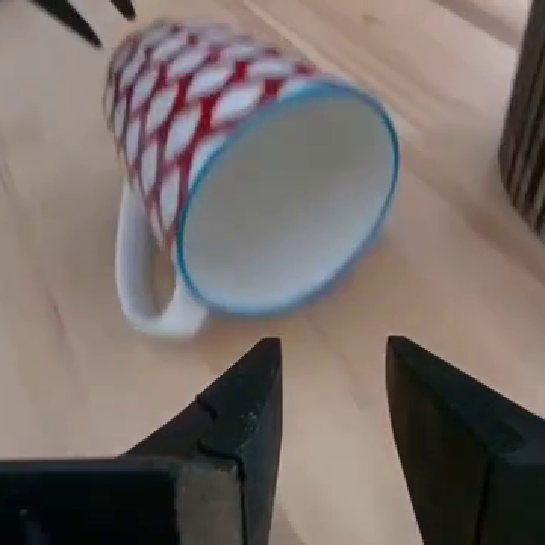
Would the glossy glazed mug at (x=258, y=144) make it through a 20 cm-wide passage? yes
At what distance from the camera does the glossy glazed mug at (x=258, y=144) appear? 14.2 cm
